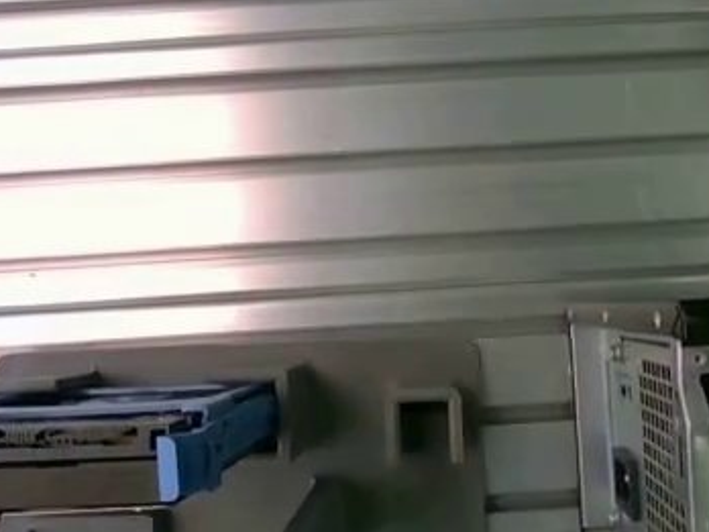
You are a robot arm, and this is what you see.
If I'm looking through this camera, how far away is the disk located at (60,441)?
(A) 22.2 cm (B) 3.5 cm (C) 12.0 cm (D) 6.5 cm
(A) 22.2 cm
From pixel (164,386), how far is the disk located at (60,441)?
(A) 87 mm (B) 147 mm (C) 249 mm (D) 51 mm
(B) 147 mm
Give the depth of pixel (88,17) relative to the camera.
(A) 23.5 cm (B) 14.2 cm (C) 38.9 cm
(C) 38.9 cm
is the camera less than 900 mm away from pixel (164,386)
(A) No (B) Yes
(B) Yes
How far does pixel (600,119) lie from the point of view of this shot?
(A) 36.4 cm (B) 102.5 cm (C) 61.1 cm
(A) 36.4 cm
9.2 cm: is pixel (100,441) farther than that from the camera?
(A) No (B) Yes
(B) Yes
